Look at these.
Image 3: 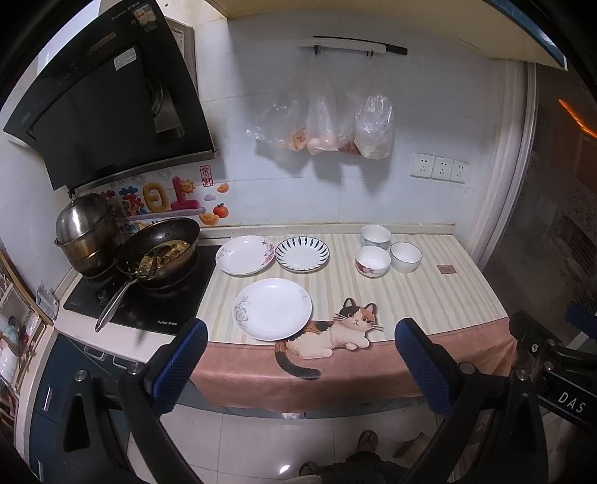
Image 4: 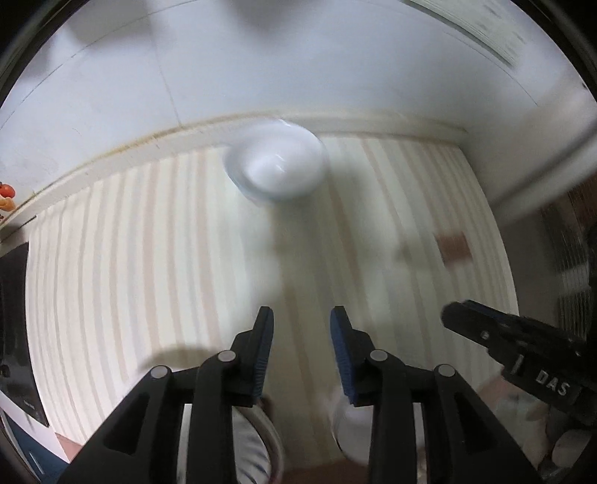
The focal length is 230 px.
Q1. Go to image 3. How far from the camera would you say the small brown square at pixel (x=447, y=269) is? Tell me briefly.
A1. 70.0 centimetres.

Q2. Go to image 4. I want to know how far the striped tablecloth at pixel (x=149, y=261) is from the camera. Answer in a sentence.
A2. It's 25.0 centimetres away.

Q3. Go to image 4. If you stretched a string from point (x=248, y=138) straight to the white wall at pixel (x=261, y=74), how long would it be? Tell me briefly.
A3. Close to 8.8 centimetres.

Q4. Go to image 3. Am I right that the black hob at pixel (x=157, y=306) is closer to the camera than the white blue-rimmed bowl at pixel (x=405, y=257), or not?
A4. Yep.

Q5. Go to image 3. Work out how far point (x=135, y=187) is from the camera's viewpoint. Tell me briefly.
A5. 72.4 centimetres.

